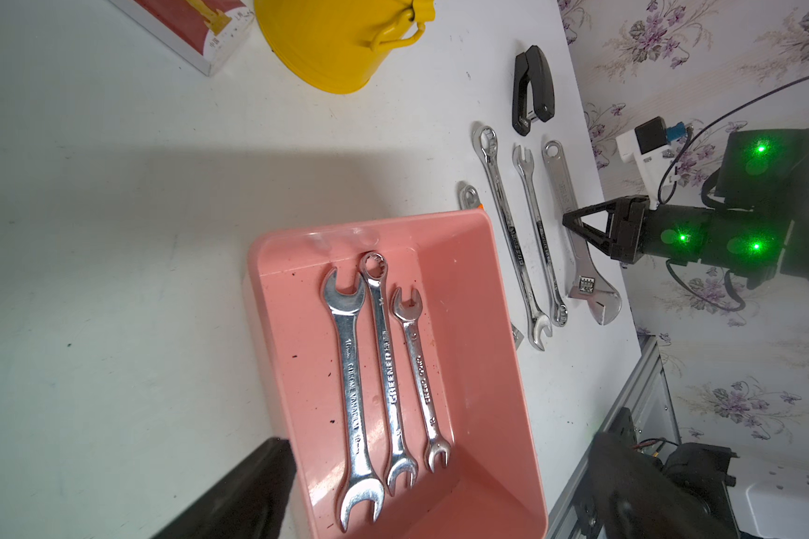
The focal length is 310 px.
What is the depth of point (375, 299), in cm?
24.6
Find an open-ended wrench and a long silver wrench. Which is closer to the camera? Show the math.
Open-ended wrench: at (400, 463), depth ~ 24.7 cm
Long silver wrench: at (522, 159), depth ~ 41.5 cm
Compare the depths: 24.7 < 41.5
Answer: open-ended wrench
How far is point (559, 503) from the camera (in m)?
0.391
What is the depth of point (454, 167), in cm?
33.4
